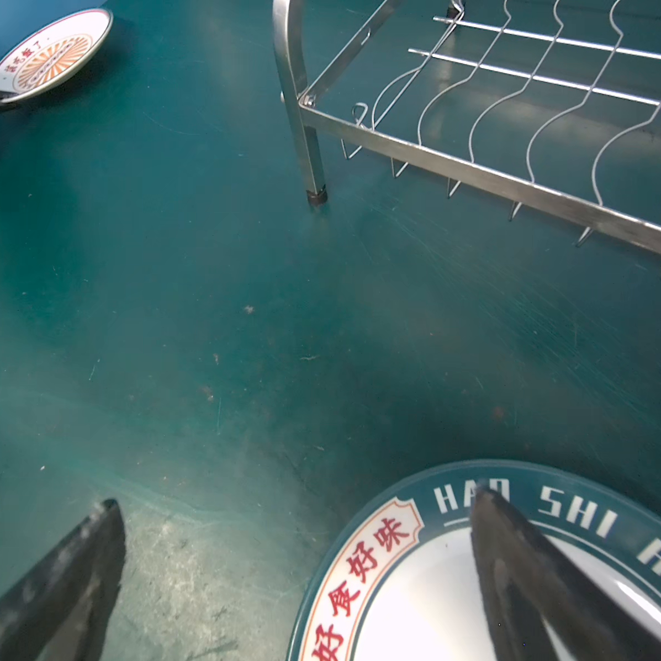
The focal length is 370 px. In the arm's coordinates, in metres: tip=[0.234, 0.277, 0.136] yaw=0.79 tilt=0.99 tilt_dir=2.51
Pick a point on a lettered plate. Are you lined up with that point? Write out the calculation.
Lettered plate: pixel (414, 602)
Going straight down, the gripper lands at: (337, 531)
Error right in the image ≈ 0.036 m
Error up in the image ≈ -0.029 m
Image right, in the arm's axes = (cos(yaw), sin(yaw)) = (cos(0.79), sin(0.79)) = (0.704, 0.710)
Image up, in the arm's axes = (-sin(yaw), cos(yaw)) = (-0.710, 0.704)
Move = error right × image right + error up × image up = 0.036 × (0.704, 0.710) + (-0.029) × (-0.710, 0.704) = (0.046, 0.005) m
Goal = tip + move = (0.234, 0.277) + (0.046, 0.005) = (0.280, 0.282) m
Length of the move = √(0.046² + 0.005²) = 0.046 m
Lined up (within 0.02 m)? 0.046 ≥ 0.02, so no
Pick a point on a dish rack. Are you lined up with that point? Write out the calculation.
Dish rack: pixel (556, 198)
Going straight down, the gripper lands at: (337, 531)
Error right in the image ≈ 0.114 m
Error up in the image ≈ 0.123 m
Image right, in the arm's axes = (cos(yaw), sin(yaw)) = (cos(0.79), sin(0.79)) = (0.704, 0.710)
Image up, in the arm's axes = (-sin(yaw), cos(yaw)) = (-0.710, 0.704)
Move = error right × image right + error up × image up = 0.114 × (0.704, 0.710) + 0.123 × (-0.710, 0.704) = (-0.007, 0.168) m
Goal = tip + move = (0.234, 0.277) + (-0.007, 0.168) = (0.227, 0.445) m
Length of the move = √((-0.007)² + 0.168²) = 0.168 m
Lined up (within 0.02 m)? 0.168 ≥ 0.02, so no
